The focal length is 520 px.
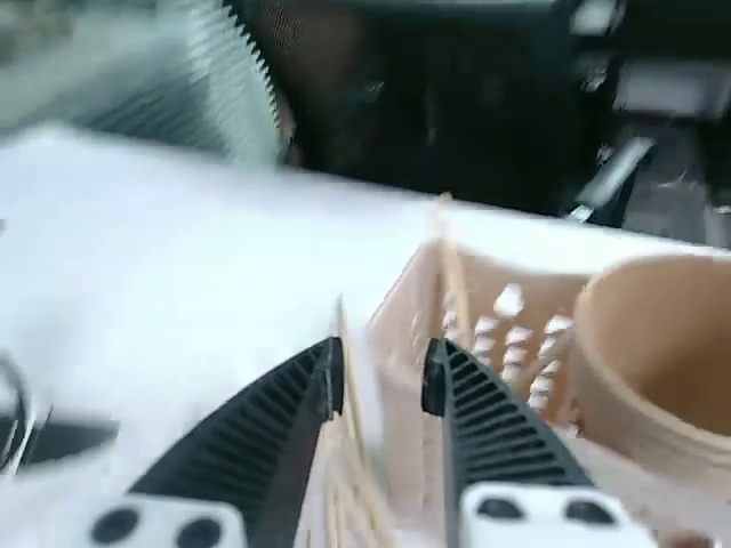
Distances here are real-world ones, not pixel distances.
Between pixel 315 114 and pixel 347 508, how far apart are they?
1.796ft

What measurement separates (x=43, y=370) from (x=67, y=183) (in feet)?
0.982

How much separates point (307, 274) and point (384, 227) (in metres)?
0.089

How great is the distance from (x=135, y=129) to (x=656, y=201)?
139.4 centimetres

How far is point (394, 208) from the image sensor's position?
1.684ft

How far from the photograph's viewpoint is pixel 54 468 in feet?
1.116

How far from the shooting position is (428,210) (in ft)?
1.653

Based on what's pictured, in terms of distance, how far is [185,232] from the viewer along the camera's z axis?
524mm

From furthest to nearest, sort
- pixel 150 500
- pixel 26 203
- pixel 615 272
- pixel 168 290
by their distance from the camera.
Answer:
pixel 26 203 > pixel 168 290 > pixel 615 272 > pixel 150 500

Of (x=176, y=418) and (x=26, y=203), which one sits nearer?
(x=176, y=418)

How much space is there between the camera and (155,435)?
0.351 meters

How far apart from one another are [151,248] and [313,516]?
323 millimetres

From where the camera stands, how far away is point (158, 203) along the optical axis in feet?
1.859

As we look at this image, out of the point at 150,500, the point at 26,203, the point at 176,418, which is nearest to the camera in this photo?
the point at 150,500

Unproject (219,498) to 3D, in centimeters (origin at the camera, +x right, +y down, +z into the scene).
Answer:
(-2.1, 3.6, 8.0)

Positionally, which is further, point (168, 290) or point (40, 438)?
point (168, 290)

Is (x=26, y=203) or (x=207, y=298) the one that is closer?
(x=207, y=298)

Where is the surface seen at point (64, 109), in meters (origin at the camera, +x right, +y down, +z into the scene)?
(-0.467, -0.250, 0.825)

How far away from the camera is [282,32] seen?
62.7 cm

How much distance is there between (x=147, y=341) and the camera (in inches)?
16.40

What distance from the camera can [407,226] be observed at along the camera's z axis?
49.0cm

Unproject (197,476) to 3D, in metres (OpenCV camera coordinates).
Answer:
(-0.026, 0.034, 0.084)

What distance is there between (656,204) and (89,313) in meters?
1.531
